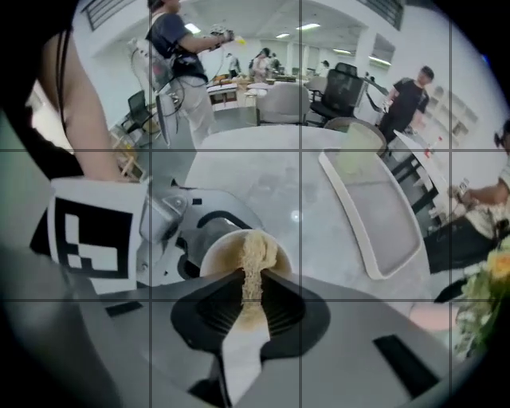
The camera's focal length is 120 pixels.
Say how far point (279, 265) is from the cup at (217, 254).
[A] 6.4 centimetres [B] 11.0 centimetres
[A]

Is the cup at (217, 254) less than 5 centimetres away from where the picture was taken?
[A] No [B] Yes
[A]

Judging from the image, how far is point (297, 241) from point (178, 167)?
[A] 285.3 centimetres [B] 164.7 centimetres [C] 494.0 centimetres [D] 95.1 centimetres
[B]

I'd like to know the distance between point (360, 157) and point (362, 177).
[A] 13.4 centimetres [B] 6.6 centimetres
[B]

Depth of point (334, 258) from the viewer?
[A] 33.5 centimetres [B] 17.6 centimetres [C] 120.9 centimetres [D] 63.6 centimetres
[B]

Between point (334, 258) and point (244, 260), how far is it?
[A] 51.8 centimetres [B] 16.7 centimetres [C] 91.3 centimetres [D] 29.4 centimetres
[B]

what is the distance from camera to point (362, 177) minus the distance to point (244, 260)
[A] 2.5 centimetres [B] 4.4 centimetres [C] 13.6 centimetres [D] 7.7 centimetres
[C]

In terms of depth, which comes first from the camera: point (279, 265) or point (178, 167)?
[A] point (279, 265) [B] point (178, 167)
[A]

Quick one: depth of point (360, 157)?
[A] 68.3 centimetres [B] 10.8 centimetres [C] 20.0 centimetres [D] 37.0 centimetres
[C]

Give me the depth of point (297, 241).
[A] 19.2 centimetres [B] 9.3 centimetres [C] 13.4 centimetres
[A]

